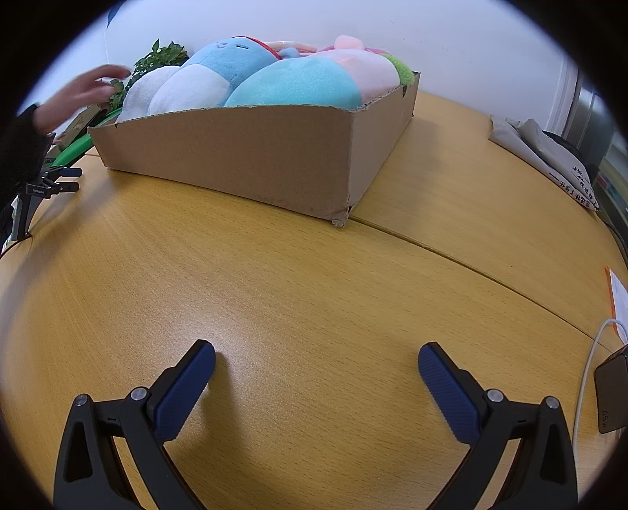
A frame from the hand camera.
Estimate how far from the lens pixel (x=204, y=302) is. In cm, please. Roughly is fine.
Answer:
about 13 cm
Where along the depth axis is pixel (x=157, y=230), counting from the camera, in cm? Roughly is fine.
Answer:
about 17 cm
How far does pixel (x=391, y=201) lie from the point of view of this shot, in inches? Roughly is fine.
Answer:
about 7 in
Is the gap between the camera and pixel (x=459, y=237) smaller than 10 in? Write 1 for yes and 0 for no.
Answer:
1
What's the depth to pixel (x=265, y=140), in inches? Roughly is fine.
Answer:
about 5 in
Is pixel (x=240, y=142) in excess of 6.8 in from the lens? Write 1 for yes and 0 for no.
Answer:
0
